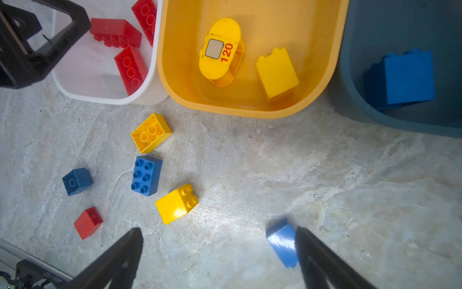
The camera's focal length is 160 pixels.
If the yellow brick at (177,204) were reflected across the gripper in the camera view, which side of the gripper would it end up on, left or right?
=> right
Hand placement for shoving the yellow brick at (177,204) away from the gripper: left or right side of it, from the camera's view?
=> right
